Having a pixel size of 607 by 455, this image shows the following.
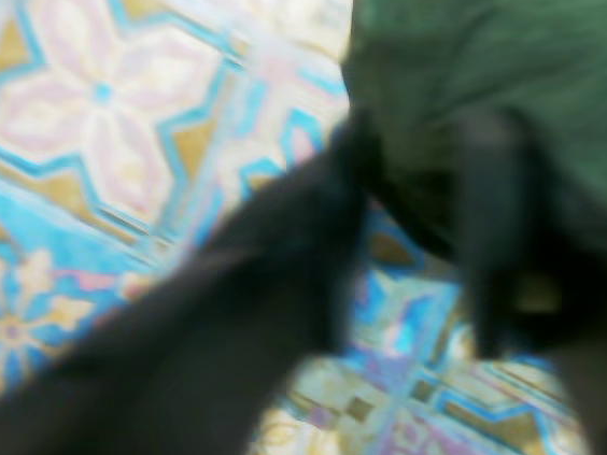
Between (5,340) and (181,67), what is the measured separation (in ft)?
0.39

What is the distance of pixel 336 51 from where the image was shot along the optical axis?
0.636 ft

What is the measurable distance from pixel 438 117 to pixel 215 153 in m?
0.08

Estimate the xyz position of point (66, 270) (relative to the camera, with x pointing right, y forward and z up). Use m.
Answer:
(-0.081, 0.232, -0.014)

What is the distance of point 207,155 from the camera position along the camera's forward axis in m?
0.21

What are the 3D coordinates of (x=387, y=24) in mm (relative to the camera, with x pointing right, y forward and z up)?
(26, 177, 63)

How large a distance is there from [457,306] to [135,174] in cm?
12.1

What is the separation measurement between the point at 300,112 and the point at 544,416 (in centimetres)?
13.6

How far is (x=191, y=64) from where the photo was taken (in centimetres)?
20.7

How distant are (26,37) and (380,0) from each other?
12.3 centimetres

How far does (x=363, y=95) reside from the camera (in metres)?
0.18

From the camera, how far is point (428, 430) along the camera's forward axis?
210 mm

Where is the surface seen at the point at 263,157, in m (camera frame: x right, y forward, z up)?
(-0.013, 0.206, 0.024)

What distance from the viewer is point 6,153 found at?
229mm

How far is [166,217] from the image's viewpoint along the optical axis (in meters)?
0.22

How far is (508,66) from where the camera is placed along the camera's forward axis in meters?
0.16

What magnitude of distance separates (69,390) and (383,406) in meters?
0.16

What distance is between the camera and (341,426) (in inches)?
8.60
